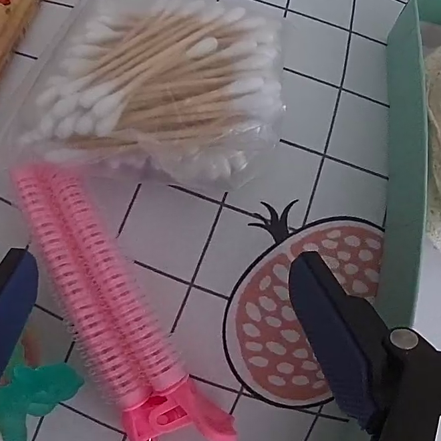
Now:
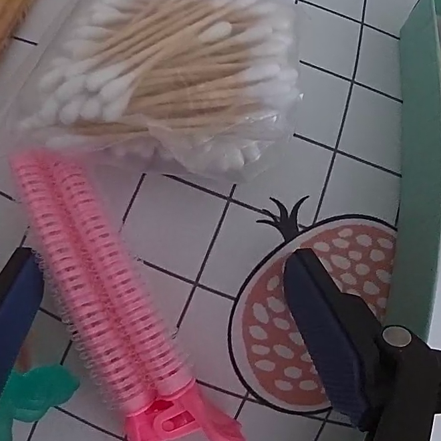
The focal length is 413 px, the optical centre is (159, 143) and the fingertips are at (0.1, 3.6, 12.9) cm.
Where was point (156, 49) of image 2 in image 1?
[145, 67]
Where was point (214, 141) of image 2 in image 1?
[202, 152]
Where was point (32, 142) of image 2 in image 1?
[32, 156]
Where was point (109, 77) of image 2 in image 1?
[101, 94]
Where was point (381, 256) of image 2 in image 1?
[369, 256]
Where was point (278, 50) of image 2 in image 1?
[263, 64]
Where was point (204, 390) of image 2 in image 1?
[200, 385]
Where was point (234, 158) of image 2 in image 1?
[222, 167]
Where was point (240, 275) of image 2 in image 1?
[232, 276]
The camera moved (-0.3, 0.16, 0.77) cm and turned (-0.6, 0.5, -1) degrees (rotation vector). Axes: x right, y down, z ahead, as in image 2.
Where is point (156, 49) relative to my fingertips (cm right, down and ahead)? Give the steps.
Same point in image 1: (145, 67)
Lens distortion: too large to triangulate
Depth by eye: about 12.0 cm
Right of the camera = (x - centre x) * depth / focal length = (156 - 159) * 12.0 / 413 = -0.1 cm
Down from the camera = (y - centre y) * depth / focal length = (49 - 143) * 12.0 / 413 = -2.7 cm
Offset = (right, down, depth) - fingertips = (-0.1, -2.7, 12.0) - (0.1, 3.6, 12.9) = (-0.2, -6.3, -0.9) cm
Between the fingers? no
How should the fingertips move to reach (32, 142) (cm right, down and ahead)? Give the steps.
Same point in image 1: (32, 156)
Lens distortion: small
Corrected for the turn = (32, 156) rotated by (0.6, -0.5, 1) degrees = (28, 149)
Parallax in y = 149 - 142 = 7 px, too small to triangulate
Depth by eye: about 12.1 cm
Right of the camera: about -3.9 cm
Down from the camera: about 0.0 cm
Offset = (right, down, depth) - fingertips = (-3.9, 0.0, 12.1) - (0.1, 3.6, 12.9) = (-4.0, -3.6, -0.8) cm
Between the fingers? no
